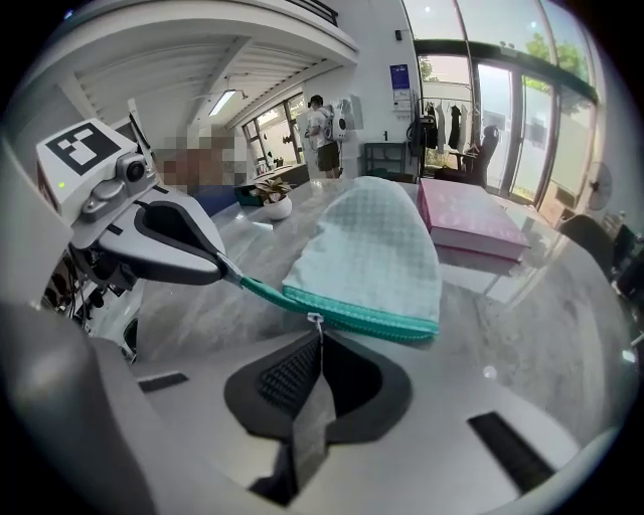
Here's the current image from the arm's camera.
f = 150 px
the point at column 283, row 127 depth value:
10.9ft
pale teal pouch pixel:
column 372, row 251
